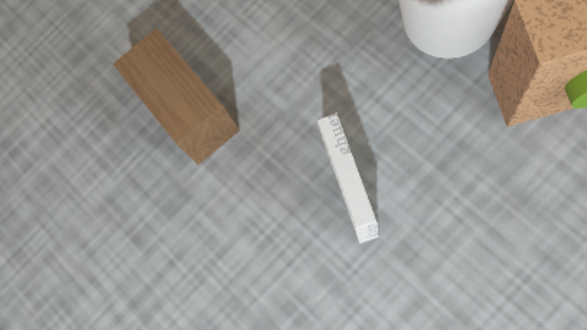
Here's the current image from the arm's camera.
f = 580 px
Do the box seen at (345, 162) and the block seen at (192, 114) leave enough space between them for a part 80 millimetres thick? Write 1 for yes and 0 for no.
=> 0
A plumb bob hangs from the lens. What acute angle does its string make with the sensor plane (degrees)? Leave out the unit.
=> 70
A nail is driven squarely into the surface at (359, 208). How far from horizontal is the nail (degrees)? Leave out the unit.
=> 90
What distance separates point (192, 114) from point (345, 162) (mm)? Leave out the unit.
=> 84
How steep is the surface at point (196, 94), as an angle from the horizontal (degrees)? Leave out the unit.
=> 0
